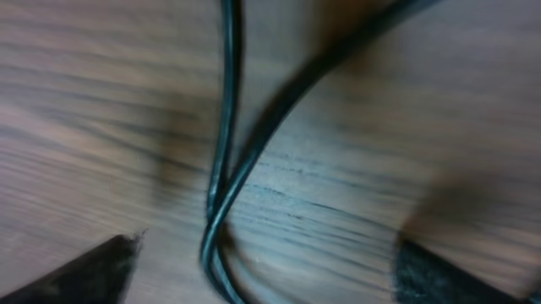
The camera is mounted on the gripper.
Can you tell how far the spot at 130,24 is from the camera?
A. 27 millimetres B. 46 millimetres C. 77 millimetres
C
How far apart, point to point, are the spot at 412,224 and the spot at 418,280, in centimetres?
1.8 centimetres
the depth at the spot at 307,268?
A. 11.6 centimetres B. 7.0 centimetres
A
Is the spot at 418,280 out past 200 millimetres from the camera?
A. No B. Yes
A
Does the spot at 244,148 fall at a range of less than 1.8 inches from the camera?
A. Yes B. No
B
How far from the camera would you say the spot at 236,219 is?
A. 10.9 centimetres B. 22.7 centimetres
A
